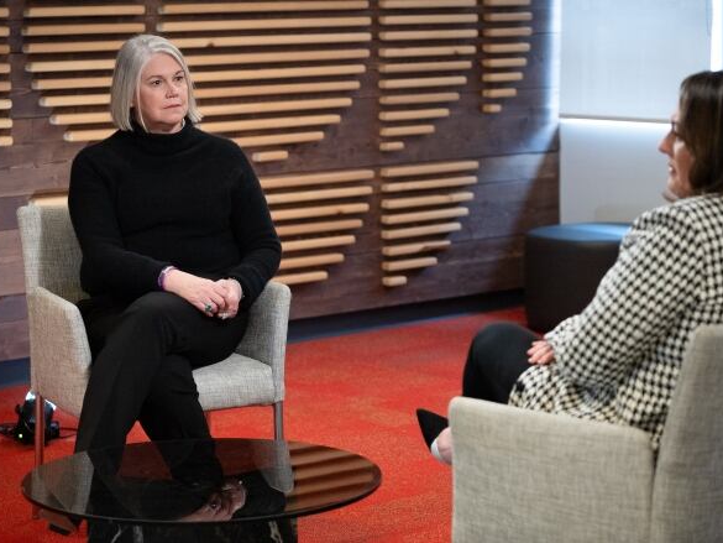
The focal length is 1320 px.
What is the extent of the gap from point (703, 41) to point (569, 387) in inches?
160

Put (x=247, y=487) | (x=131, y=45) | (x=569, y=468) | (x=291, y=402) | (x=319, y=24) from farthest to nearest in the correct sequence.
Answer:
(x=319, y=24) > (x=291, y=402) > (x=131, y=45) > (x=247, y=487) > (x=569, y=468)

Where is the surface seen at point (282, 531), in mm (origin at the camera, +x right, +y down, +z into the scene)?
(-176, 578, 2953)

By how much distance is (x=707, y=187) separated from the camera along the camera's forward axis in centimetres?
237

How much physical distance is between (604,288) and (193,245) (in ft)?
5.64

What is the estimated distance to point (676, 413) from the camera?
2241 mm

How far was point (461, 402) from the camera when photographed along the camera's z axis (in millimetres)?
2497

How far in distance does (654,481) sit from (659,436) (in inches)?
4.1

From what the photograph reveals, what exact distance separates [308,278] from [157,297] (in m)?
2.73

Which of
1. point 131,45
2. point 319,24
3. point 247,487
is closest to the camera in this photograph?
point 247,487

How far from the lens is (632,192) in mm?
6707

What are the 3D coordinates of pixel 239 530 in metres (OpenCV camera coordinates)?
(-0.26, 0.55, 2.84)

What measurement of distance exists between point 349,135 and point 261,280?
274 cm

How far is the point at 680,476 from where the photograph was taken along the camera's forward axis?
7.46 feet

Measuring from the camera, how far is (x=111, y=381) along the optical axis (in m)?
3.42

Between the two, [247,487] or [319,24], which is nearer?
[247,487]

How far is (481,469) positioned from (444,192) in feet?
14.5

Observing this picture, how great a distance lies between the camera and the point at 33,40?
5542 mm

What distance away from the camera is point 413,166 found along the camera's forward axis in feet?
21.8

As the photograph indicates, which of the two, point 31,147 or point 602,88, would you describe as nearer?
point 31,147

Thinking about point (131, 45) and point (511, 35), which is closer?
point (131, 45)

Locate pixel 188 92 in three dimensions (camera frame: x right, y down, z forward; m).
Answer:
(-0.51, -0.53, 3.94)

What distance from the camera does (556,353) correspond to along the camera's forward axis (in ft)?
8.44
